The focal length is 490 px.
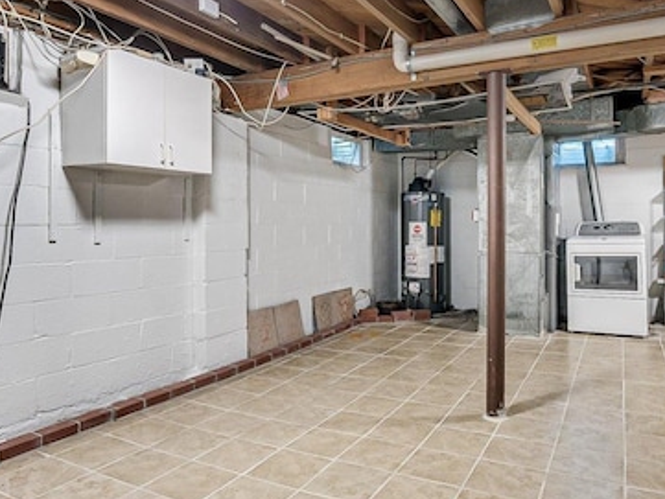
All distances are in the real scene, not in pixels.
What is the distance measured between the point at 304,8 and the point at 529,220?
3333 mm

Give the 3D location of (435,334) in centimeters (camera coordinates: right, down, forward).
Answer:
(112, 89, 529)

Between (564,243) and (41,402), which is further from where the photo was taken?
(564,243)

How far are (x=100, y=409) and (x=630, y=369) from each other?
3921 mm

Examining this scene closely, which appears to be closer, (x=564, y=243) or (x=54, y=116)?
(x=54, y=116)

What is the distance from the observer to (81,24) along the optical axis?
115 inches

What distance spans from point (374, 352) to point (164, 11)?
128 inches

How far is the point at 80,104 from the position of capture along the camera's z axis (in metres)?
2.82

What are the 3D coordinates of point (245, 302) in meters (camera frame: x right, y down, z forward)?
(-0.72, 0.44, 4.24)

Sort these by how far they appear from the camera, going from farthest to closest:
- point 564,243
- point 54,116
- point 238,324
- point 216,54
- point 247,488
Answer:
point 564,243
point 238,324
point 216,54
point 54,116
point 247,488

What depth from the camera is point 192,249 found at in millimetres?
3808

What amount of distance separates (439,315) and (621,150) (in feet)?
9.58

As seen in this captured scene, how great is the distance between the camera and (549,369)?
400 cm

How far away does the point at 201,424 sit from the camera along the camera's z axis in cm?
309

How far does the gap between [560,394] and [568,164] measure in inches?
135

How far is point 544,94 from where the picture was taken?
4.19 m

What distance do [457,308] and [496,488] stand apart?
446cm

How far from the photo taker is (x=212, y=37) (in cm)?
337

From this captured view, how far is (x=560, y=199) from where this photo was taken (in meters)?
5.99

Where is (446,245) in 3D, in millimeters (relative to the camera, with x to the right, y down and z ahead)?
(1485, -61, 6270)

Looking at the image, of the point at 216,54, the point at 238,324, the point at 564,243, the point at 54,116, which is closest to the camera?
the point at 54,116

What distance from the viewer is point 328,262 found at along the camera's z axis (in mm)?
5444
